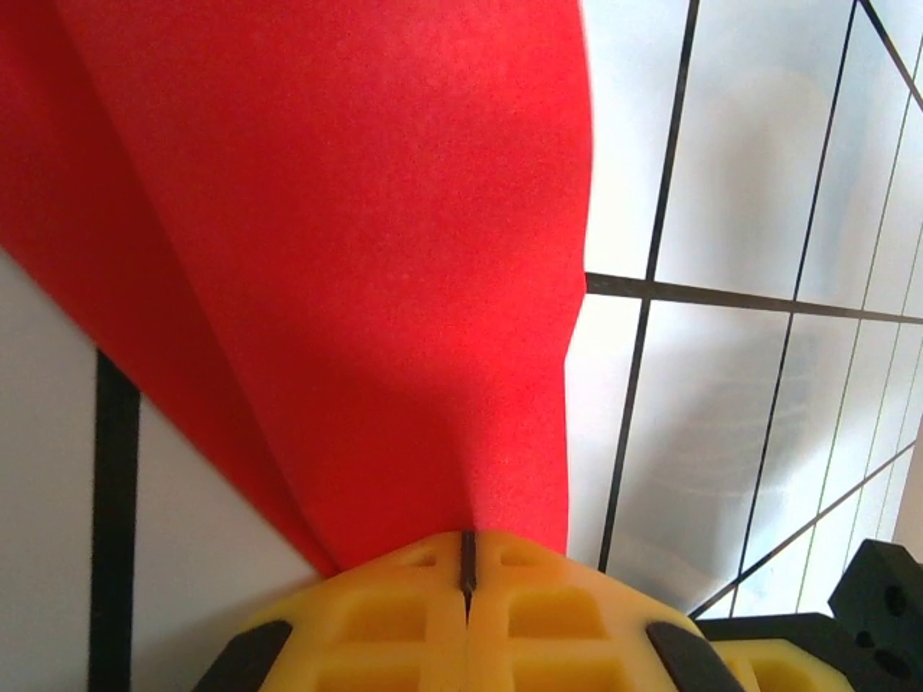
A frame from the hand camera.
Does the red paper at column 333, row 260 lie left or right of the jaws? Tell me briefly.
=> It's left for the red paper.
Teleop check: in the wrist view, should I jog up or down to line up with the red paper, and how far in m? Tell me briefly.
=> 0.051 meters up in the tool frame.
For this image, determine the depth of the red paper. I need it in m. Tell me briefly.
=> Somewhere near 0.068 meters.
